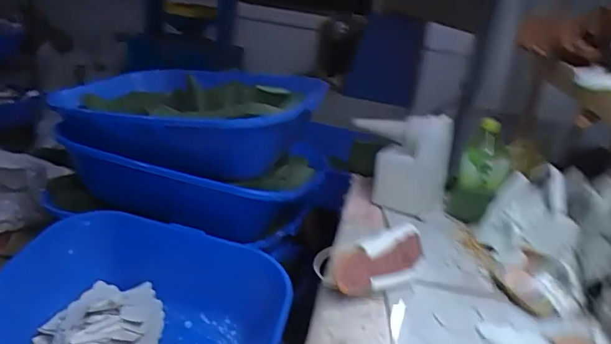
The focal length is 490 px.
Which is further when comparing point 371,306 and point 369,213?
point 369,213

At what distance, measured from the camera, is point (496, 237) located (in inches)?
34.29

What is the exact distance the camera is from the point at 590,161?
0.997 meters

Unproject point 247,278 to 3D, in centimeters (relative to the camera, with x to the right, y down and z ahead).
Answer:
(-11.9, 21.7, 101.0)

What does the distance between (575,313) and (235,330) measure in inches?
24.89

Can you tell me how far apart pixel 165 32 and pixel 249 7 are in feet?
1.602

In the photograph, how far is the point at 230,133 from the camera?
95.9cm

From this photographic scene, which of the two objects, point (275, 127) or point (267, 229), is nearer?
point (275, 127)

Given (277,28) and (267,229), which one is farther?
(277,28)

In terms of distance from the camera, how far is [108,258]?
3.402 feet

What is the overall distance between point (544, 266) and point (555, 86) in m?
0.401

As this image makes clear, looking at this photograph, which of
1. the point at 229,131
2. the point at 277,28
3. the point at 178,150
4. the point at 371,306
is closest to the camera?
the point at 371,306

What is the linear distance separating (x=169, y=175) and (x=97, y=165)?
0.603 feet

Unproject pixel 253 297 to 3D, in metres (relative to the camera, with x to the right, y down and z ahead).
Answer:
(-0.106, 0.257, 1.011)

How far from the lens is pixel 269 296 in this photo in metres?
1.002

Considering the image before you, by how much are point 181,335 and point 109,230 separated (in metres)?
0.264

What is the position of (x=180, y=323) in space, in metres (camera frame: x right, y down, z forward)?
(-0.260, 0.315, 1.029)

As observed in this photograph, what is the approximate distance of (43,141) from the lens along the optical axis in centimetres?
229.1

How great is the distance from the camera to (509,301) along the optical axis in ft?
2.402

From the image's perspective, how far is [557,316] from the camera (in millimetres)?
688

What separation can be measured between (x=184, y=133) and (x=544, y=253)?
27.36 inches

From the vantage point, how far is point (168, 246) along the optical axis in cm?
103.4

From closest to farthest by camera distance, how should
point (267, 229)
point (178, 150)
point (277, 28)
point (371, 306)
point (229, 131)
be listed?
point (371, 306) < point (229, 131) < point (178, 150) < point (267, 229) < point (277, 28)
